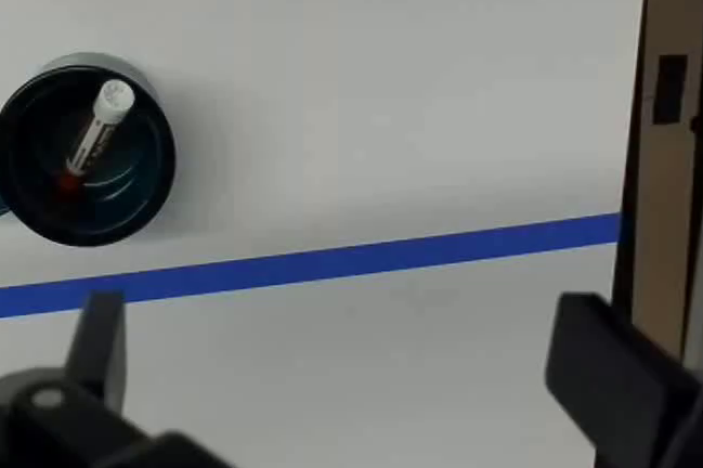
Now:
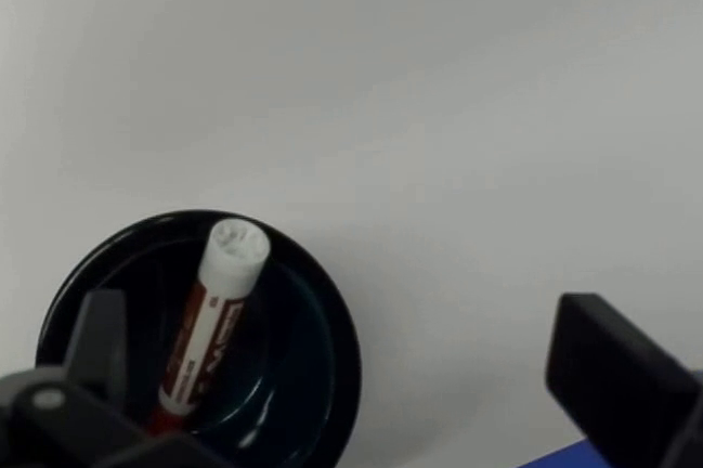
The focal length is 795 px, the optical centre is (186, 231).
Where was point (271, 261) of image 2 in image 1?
[133, 108]
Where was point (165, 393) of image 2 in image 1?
[68, 161]
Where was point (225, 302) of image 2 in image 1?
[104, 124]
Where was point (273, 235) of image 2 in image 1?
[138, 92]
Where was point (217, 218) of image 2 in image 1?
[107, 76]
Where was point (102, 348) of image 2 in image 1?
on the gripper
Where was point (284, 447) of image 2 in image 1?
[124, 208]
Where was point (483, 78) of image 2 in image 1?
[333, 9]
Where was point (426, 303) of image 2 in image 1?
[251, 145]
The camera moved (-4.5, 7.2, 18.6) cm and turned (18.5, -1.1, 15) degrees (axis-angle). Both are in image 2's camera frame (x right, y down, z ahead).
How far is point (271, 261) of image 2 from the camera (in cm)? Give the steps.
Match in image 1: (133, 108)
Lens distortion: small
With the camera's turn undone = (133, 108) rotated by (-18.5, 1.1, -15) degrees = (152, 380)
Disparity in x = 152 - 271 = -119 px
Pixels from centre = 152 - 186 = -34 px
Depth = (focal length * move right - pixels from centre * move ahead) / disparity = (795 * (-4.5) - (-34) * 18.6) / (-119) = (-3577.5 - (-632.4)) / (-119) = -2945.1 / (-119) = 24.7 cm
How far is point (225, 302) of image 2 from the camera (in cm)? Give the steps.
Match in image 1: (104, 124)
Lens distortion: small
With the camera's turn undone = (104, 124) rotated by (-18.5, 1.1, -15) degrees = (127, 404)
Disparity in y = 404 - 302 = 102 px
Pixels from centre = 404 - 231 = 173 px
Depth = (focal length * move down - pixels from centre * move ahead) / disparity = (795 * 7.2 - 173 * 18.6) / 102 = (5724 - 3217.8) / 102 = 2506.2 / 102 = 24.6 cm
